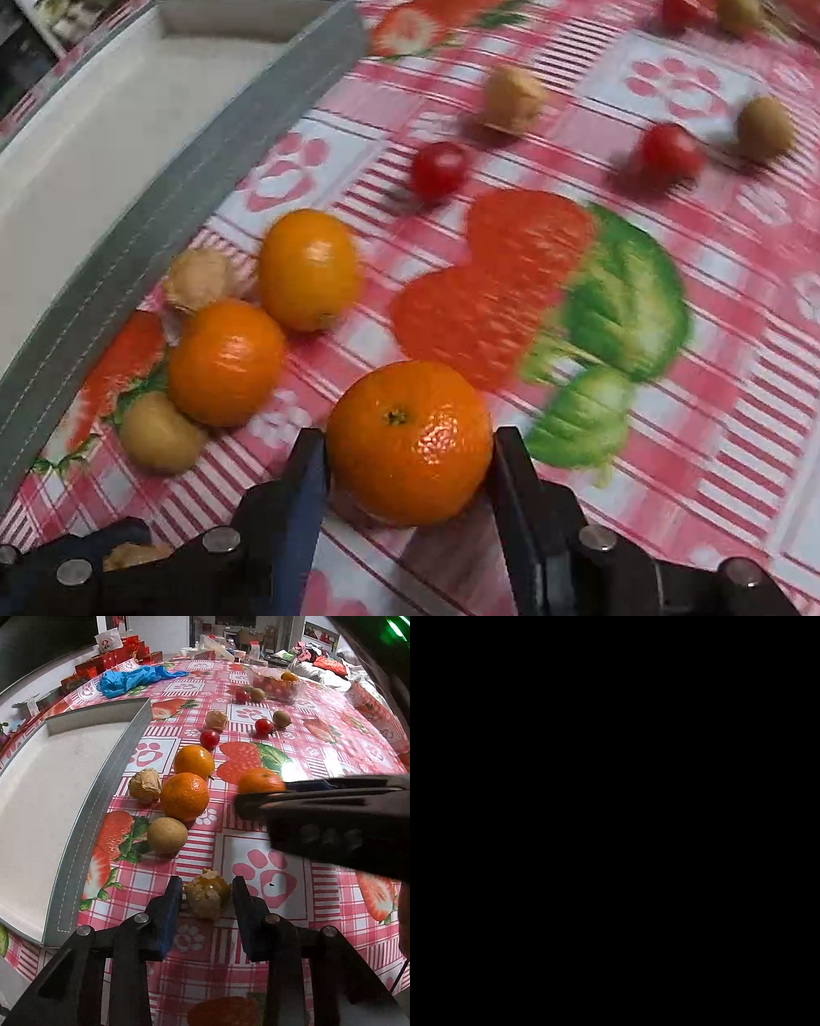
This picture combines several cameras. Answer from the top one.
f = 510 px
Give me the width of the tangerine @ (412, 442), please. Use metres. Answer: 0.037 metres
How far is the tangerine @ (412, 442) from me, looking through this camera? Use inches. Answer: 4.0 inches
